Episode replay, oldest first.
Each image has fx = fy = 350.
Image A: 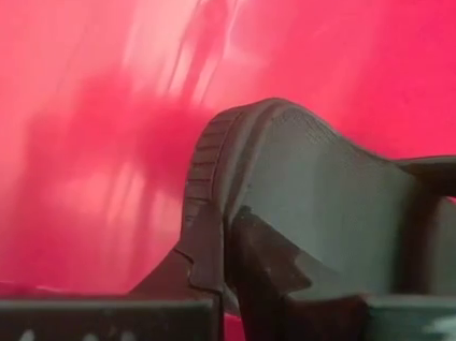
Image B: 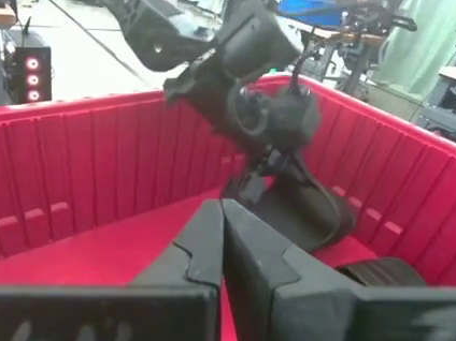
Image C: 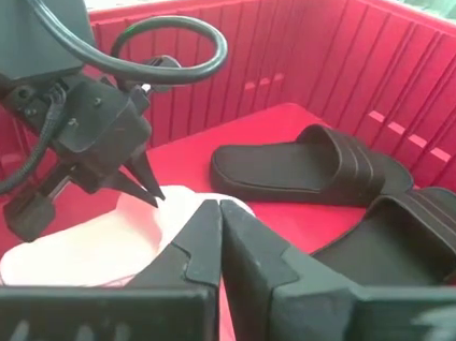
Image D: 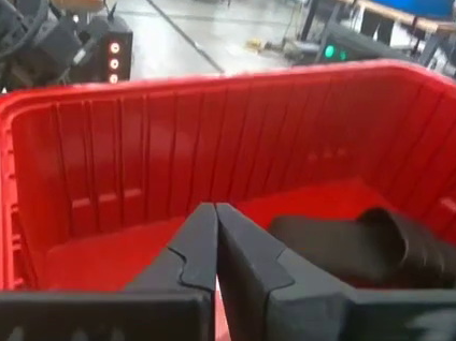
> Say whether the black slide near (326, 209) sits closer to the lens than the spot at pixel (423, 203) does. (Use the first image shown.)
Yes.
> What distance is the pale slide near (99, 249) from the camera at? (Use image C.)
Around 33.3 cm.
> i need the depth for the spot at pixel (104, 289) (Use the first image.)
It's 22.6 cm away.
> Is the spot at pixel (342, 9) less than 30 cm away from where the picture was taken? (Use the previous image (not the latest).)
No.
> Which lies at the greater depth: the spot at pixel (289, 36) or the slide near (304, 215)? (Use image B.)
The slide near (304, 215), it's more distant.
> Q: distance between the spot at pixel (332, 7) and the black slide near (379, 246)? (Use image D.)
~392.9 cm
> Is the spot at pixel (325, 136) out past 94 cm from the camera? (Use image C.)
No.
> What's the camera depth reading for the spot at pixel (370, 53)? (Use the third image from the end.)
353.2 cm.
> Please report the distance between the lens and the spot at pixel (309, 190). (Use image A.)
Looks like 18.0 cm.
